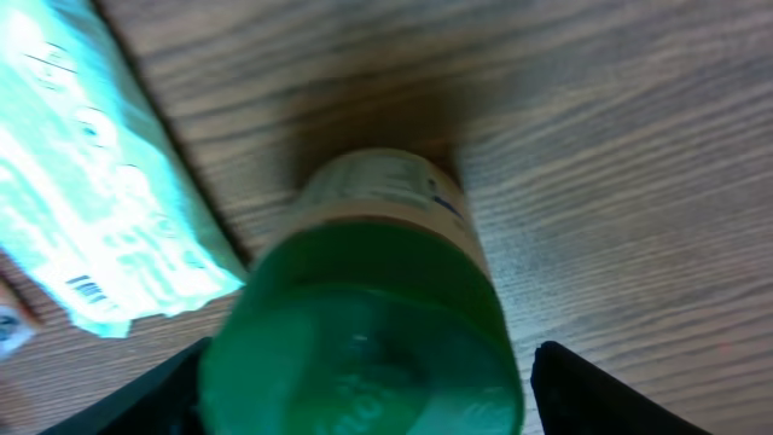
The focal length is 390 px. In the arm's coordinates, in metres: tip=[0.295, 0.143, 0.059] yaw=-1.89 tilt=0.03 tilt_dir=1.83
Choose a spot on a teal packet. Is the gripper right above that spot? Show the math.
Teal packet: pixel (111, 235)
Going straight down, the gripper lands at: (388, 232)
Gap right in the picture: about -0.098 m
Gap up in the picture: about 0.007 m
Picture right, in the arm's axes = (cos(yaw), sin(yaw)) = (cos(-1.89), sin(-1.89)) = (-0.314, -0.949)
Picture up, in the arm's axes = (-sin(yaw), cos(yaw)) = (0.949, -0.314)
Move = gap right * picture right + gap up * picture up = -0.098 * (-0.314, -0.949) + 0.007 * (0.949, -0.314) = (0.037, 0.091) m
New position = tip + move = (0.295, 0.143) + (0.037, 0.091) = (0.332, 0.234) m
Length of the move = sqrt(0.037^2 + 0.091^2) = 0.098 m
Lined up (within 0.02 m)? 0.098 >= 0.02, so no
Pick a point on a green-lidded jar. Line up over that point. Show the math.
Green-lidded jar: pixel (360, 346)
Going straight down, the gripper lands at: (388, 232)
Gap right in the picture: about -0.003 m
Gap up in the picture: about 0.022 m, after correcting for the viewing angle (in raw pixels, the point is below the landing spot)
Picture right, in the arm's axes = (cos(yaw), sin(yaw)) = (cos(-1.89), sin(-1.89)) = (-0.314, -0.949)
Picture up, in the arm's axes = (-sin(yaw), cos(yaw)) = (0.949, -0.314)
Move = gap right * picture right + gap up * picture up = -0.003 * (-0.314, -0.949) + 0.022 * (0.949, -0.314) = (0.022, -0.004) m
New position = tip + move = (0.295, 0.143) + (0.022, -0.004) = (0.317, 0.139) m
Length of the move = sqrt(0.022^2 + (-0.004)^2) = 0.022 m
Lined up before moving (within 0.02 m)? 0.022 >= 0.02, so no
